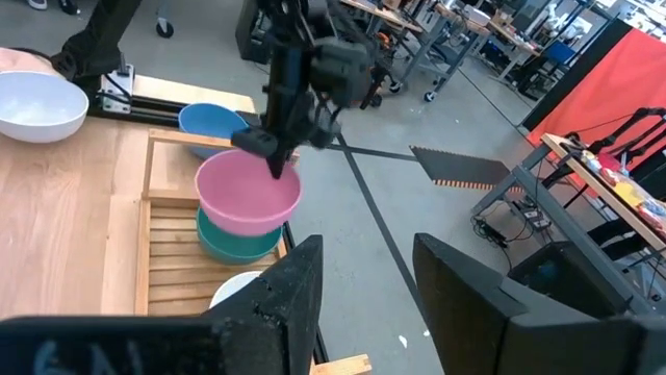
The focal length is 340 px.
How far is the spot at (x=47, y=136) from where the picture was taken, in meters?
It's roughly 0.577 m from the lens.
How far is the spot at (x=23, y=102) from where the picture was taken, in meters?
It's roughly 0.606 m from the lens.
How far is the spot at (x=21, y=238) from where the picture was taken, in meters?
It's roughly 0.489 m from the lens.
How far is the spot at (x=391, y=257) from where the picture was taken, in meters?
It's roughly 2.006 m from the lens.
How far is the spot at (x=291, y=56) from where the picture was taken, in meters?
It's roughly 0.430 m from the lens.
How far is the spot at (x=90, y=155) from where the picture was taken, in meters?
It's roughly 0.629 m from the lens.
